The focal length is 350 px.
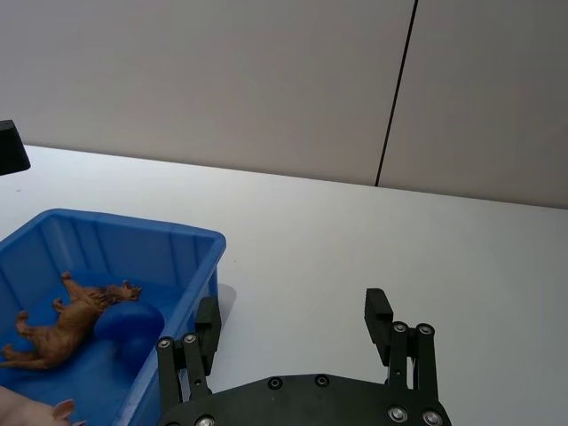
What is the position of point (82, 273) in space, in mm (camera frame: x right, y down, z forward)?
(-206, 62, 356)

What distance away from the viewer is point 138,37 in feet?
1.591

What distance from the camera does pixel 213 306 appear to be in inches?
6.60

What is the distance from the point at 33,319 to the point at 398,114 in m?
0.486

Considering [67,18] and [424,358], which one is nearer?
[424,358]

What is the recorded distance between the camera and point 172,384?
0.436ft

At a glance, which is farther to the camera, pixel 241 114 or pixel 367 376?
pixel 241 114

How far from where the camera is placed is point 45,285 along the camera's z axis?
1.076 ft

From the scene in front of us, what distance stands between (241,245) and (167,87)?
27.6 centimetres

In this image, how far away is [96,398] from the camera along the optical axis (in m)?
0.257

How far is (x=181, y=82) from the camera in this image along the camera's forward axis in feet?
1.678

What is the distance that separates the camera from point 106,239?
0.330 metres

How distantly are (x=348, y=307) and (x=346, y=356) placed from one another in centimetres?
5.6

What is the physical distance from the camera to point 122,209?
464 mm

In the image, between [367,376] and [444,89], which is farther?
[444,89]

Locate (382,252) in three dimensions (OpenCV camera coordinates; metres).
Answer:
(0.121, 0.047, 0.422)

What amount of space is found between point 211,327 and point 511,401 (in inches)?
10.51

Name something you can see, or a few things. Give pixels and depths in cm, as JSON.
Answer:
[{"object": "brown doll", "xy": [70, 322], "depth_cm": 27.6}, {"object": "blue doll", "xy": [127, 326], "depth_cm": 26.6}]
